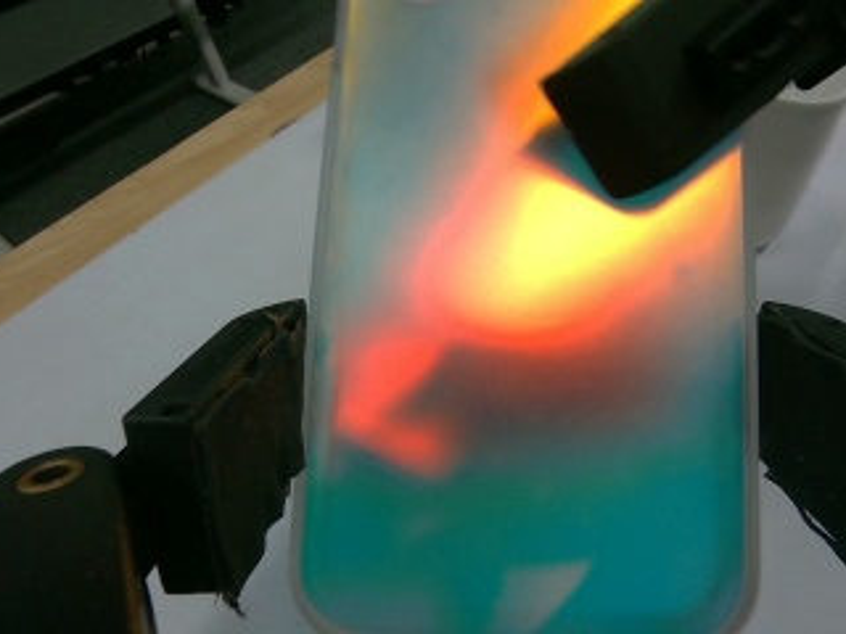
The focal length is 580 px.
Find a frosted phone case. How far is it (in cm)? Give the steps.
Location: (524, 500)
Edges: (313, 317), (744, 317)
Size in pixels = 744 − 313 = 431 px
Actual size ≈ 6.9 cm
Distance = focal length × actual size / size in pixels = 580 × 6.9 / 431 = 9.3 cm
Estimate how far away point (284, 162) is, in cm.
40.7
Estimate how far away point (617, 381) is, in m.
0.090
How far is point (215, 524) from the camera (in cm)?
6.7
